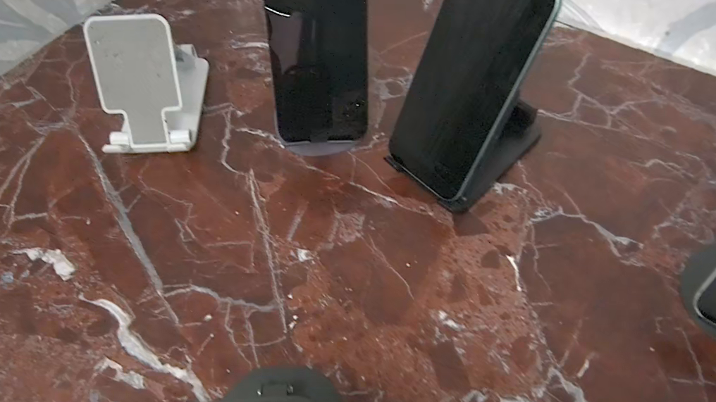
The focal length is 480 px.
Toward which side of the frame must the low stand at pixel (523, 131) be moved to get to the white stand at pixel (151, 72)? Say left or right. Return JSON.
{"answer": "left"}
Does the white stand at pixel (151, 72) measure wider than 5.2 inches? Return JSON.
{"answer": false}
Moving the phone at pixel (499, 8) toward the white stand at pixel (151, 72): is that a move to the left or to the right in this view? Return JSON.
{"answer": "left"}
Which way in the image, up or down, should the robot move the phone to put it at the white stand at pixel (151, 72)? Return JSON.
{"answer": "down"}
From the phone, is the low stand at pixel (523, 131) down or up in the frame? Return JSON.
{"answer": "down"}
